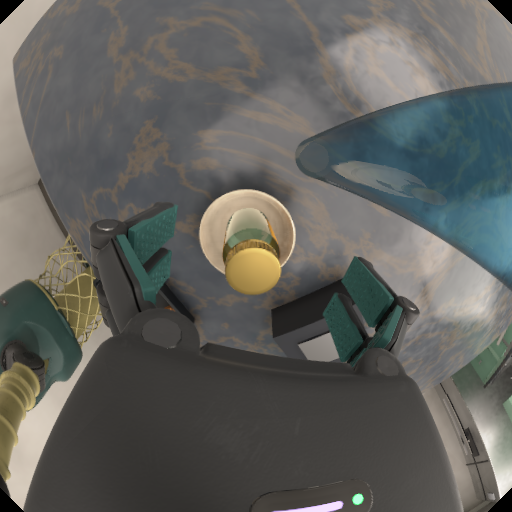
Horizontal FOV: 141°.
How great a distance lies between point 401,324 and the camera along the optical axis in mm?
65

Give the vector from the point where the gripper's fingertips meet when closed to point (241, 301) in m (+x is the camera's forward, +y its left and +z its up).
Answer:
(0.232, 0.028, -0.074)

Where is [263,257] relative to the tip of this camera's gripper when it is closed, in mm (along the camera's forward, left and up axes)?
(50, -4, 5)

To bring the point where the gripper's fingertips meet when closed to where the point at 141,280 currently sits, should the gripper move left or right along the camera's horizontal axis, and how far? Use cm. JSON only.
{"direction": "left", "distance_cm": 3.3}

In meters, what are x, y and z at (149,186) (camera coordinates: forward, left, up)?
(0.275, 0.161, 0.105)

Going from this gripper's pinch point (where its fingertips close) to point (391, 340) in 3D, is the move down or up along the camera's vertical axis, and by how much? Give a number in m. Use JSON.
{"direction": "down", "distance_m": 0.022}

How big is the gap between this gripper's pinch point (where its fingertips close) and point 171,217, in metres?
0.06

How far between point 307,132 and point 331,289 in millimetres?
245

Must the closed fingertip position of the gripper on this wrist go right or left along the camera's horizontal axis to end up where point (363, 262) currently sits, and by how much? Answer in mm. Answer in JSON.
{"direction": "right", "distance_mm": 63}

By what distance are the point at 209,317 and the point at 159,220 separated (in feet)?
1.06

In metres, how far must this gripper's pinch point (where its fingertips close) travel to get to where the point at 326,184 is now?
0.20

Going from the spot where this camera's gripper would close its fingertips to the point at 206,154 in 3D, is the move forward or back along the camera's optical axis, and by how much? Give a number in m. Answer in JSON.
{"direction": "forward", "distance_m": 0.127}

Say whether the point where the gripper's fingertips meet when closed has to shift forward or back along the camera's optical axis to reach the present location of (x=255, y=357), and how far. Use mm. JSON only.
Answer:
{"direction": "back", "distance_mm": 87}

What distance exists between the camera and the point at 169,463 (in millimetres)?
15

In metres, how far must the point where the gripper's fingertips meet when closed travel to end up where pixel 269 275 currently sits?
0.06

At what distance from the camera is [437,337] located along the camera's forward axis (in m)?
0.42

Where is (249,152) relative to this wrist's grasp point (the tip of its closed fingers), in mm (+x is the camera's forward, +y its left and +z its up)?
(125, 11, 145)

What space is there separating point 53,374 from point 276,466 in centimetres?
106.9

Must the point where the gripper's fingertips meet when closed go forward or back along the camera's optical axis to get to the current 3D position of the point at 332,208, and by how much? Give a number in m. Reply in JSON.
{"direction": "forward", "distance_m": 0.155}

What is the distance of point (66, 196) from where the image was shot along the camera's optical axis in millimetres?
275
